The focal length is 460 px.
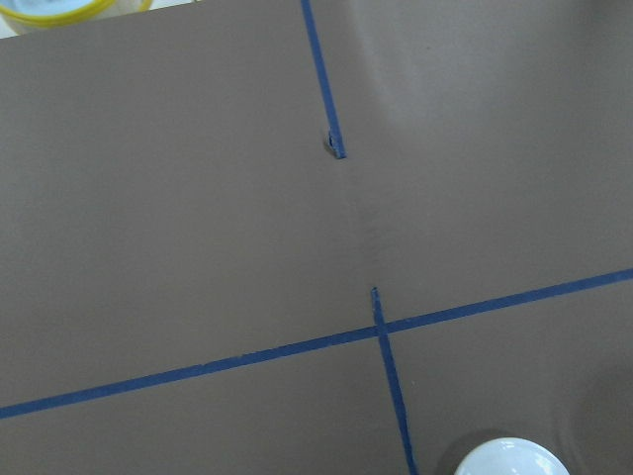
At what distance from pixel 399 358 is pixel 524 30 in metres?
0.381

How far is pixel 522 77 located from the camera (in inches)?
19.23

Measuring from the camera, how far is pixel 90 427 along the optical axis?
0.414 m

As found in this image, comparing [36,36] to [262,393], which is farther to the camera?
[36,36]

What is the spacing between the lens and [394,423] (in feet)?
1.340

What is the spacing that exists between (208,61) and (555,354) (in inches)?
17.98

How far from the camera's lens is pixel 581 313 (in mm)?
427

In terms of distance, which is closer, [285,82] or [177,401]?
[177,401]

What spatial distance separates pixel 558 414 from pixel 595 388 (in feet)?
0.139

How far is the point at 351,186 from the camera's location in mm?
462

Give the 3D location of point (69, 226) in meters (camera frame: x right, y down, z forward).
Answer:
(-0.247, -0.013, 0.458)

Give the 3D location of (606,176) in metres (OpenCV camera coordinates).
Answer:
(0.291, -0.063, 0.459)

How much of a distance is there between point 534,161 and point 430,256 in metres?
0.148

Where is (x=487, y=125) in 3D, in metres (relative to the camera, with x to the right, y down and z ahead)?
(0.177, -0.118, 0.476)

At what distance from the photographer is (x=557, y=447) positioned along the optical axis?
40.1 cm

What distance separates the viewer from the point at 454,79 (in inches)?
19.26

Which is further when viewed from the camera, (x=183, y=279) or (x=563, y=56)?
(x=563, y=56)

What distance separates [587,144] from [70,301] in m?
0.537

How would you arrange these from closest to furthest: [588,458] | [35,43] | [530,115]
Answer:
[588,458], [530,115], [35,43]

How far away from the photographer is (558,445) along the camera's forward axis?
15.81 inches

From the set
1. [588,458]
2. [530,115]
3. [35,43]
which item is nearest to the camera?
[588,458]

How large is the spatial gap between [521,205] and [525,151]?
0.058 m

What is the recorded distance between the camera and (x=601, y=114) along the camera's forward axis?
0.476 meters
